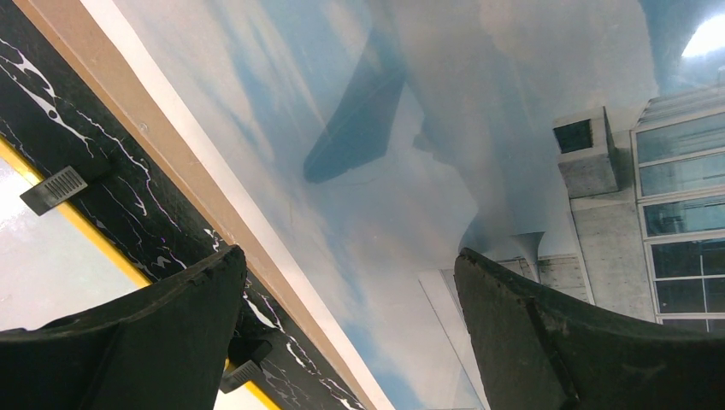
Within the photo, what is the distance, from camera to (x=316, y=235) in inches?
6.89

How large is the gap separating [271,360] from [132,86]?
204 millimetres

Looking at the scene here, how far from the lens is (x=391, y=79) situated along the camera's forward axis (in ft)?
0.391

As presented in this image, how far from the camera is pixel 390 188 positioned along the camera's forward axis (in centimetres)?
14.4

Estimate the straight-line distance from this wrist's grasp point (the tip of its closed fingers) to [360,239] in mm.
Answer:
18

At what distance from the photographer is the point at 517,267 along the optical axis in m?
0.144

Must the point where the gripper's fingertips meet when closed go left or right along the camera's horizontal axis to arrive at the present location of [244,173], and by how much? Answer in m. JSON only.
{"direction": "left", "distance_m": 0.049}

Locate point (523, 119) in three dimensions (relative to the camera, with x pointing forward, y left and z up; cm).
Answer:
(11.2, -5.1, 2.7)

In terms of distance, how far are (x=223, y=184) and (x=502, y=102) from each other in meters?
0.129

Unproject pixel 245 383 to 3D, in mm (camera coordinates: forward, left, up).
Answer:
(241, 72, -115)

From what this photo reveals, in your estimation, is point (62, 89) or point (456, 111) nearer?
point (456, 111)

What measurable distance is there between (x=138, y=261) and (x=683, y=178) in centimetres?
29.7

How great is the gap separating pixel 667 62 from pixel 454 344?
0.144 meters

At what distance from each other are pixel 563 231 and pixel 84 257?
0.770 ft

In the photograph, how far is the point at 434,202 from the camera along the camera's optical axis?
0.140 metres

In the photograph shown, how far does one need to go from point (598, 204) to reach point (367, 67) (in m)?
0.087

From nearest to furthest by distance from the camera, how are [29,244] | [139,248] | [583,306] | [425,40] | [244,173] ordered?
[583,306] → [425,40] → [244,173] → [29,244] → [139,248]

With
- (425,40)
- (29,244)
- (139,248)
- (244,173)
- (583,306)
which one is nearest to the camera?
(583,306)

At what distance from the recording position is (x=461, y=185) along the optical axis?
13.2 cm

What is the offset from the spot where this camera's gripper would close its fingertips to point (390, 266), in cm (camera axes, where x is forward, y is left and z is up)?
(2.0, -1.8, -0.9)

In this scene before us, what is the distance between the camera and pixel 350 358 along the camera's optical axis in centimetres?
23.0

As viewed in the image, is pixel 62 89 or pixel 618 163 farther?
pixel 62 89

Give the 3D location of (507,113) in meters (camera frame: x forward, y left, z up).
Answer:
(0.112, -0.046, 0.029)

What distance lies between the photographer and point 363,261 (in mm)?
174

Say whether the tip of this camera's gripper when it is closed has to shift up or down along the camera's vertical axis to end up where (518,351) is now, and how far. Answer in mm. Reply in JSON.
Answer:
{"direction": "down", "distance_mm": 19}

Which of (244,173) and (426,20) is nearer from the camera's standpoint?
(426,20)

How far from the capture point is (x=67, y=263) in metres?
0.198
